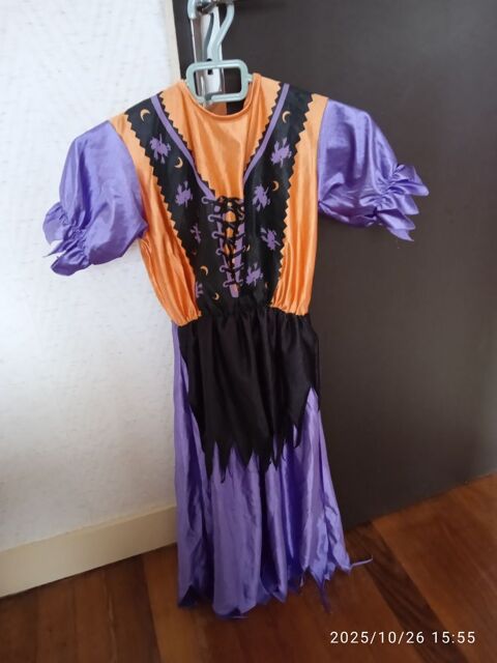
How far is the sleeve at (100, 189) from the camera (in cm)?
65.8
